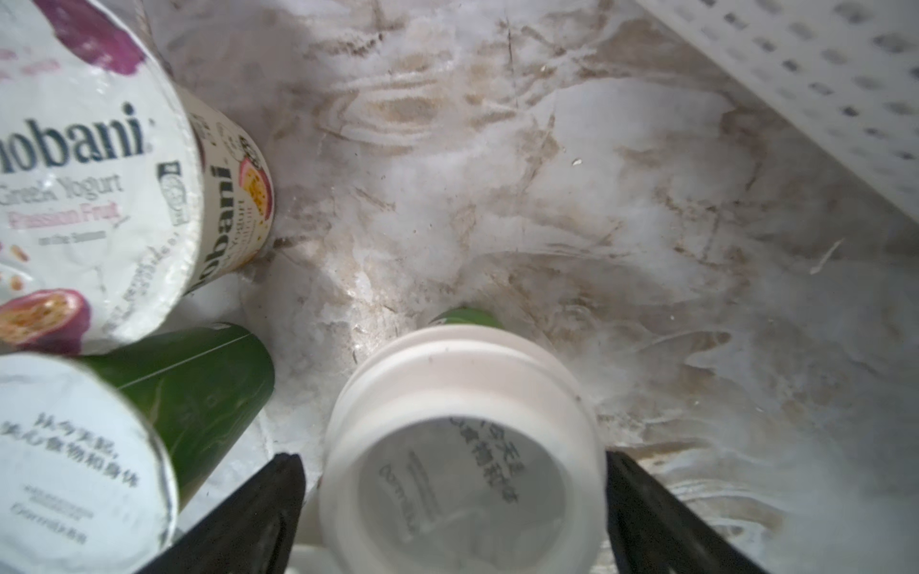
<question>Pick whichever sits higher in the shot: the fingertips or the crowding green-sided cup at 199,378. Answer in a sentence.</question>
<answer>The crowding green-sided cup at 199,378 is higher in the shot.</answer>
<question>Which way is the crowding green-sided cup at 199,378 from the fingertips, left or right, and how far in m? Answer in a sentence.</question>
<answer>The lateral offset of the crowding green-sided cup at 199,378 from the gripper fingertips is 0.089m left.</answer>
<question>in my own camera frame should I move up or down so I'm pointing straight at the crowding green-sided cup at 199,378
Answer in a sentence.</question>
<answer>To line up on the crowding green-sided cup at 199,378, the camera view shows the gripper should go up.</answer>
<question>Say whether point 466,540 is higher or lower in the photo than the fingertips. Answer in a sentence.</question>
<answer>In the photo, point 466,540 appears lower than the fingertips.</answer>
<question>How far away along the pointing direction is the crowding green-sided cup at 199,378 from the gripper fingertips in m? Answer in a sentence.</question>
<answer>To be level with the crowding green-sided cup at 199,378, the gripper must still advance 0.024m.</answer>
